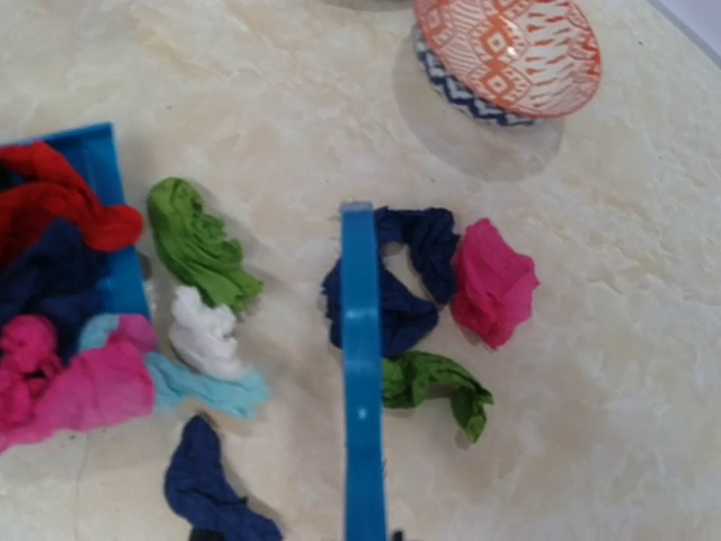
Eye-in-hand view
Input: Please tell me the depth of pixel (463, 120) as seen from the camera. Report lengths in centimeters. Just the number.
Output: 34.0
Input: Give me the range from the camera to pixel (69, 180). Report lengths in centimeters. Just the number.
Output: 22.0
Input: Now find how far pixel (363, 149) is from pixel (69, 180). Report lengths in centimeters. Just the number.
Output: 15.8
